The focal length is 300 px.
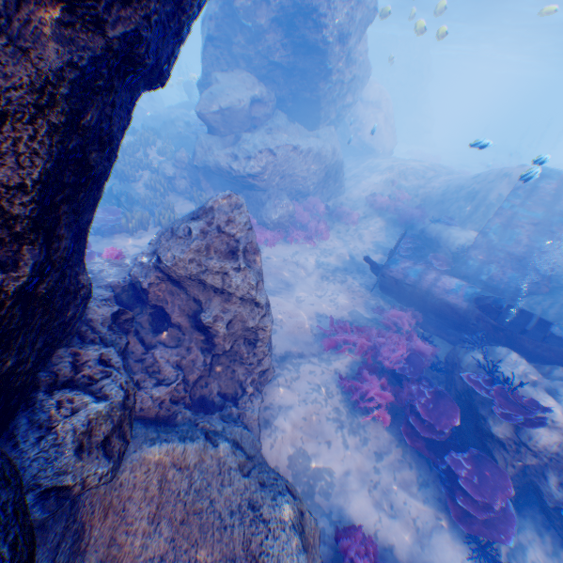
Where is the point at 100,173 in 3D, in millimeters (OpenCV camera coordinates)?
(-1711, -1018, 2890)

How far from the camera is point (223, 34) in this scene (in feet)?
42.1

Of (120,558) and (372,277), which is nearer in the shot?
(120,558)

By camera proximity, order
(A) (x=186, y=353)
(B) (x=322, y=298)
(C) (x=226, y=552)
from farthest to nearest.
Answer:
(B) (x=322, y=298) > (A) (x=186, y=353) > (C) (x=226, y=552)

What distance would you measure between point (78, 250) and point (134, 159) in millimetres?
14544

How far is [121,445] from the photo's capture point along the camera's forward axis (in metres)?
2.99

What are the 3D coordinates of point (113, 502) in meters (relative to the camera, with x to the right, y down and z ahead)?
(-1.79, 2.36, 3.19)

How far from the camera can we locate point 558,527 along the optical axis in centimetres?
566

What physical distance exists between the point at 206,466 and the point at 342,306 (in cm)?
736

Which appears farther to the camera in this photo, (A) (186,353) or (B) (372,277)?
(B) (372,277)

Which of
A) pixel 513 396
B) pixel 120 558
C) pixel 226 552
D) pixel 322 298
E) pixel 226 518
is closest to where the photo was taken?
pixel 120 558

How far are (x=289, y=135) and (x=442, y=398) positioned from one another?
1183 cm

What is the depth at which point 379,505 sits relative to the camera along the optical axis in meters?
5.95

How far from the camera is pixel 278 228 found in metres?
13.0

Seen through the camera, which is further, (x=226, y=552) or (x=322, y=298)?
(x=322, y=298)

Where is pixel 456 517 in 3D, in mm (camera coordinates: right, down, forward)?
(3365, 4538, 5636)

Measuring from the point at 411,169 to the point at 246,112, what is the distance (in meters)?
10.9

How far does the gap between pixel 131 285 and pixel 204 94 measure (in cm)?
1027

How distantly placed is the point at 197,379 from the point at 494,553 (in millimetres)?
6457

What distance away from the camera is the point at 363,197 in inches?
694

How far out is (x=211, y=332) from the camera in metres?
5.40

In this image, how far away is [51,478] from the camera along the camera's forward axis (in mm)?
2357

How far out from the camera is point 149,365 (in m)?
4.88
